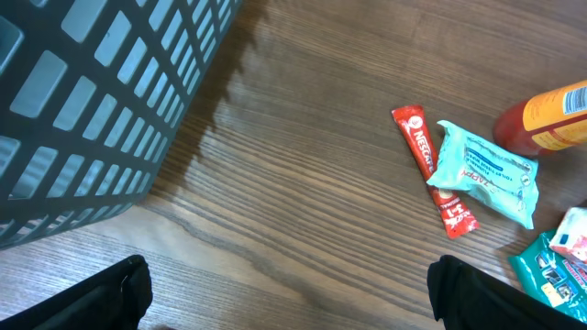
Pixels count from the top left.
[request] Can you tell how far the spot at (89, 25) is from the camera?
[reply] about 134 mm
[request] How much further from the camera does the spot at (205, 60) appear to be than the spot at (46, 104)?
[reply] about 173 mm
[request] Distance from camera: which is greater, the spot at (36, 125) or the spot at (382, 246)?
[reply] the spot at (382, 246)
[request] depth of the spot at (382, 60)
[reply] about 352 mm
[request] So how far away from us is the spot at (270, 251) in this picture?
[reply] about 312 mm
